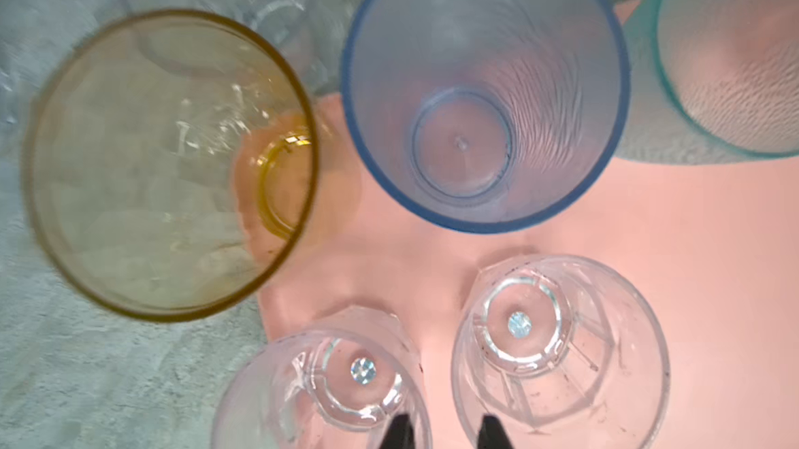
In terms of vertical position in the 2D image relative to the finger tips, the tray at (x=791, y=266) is further up.
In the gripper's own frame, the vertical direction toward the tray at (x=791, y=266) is down.
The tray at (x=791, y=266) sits 26.7 cm from the gripper's fingertips.
